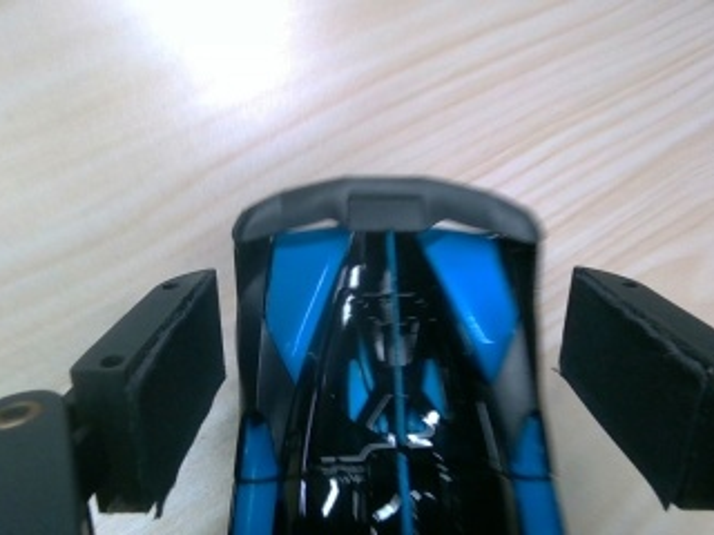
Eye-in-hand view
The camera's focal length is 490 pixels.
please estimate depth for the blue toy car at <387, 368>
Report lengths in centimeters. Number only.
7.9
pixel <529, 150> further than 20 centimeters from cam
No.
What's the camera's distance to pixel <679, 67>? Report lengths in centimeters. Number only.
18.9
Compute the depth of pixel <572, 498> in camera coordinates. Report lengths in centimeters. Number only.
11.7
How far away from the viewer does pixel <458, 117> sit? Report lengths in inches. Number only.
6.7
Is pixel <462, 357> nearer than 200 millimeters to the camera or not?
Yes.
